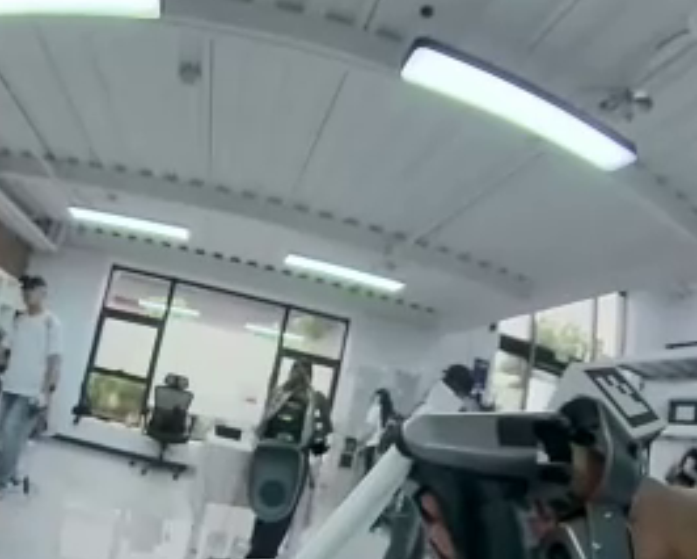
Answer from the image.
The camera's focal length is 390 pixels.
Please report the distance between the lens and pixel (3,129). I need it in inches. Roughly 102.5 inches.
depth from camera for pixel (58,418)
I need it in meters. Roughly 3.833 meters.
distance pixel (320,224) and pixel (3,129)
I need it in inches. Just about 118.6 inches.
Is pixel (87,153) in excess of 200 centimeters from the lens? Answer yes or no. Yes
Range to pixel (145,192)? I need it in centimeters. I'd estimate 335.0 centimeters.
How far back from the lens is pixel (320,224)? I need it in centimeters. I'd estimate 384.8 centimeters.
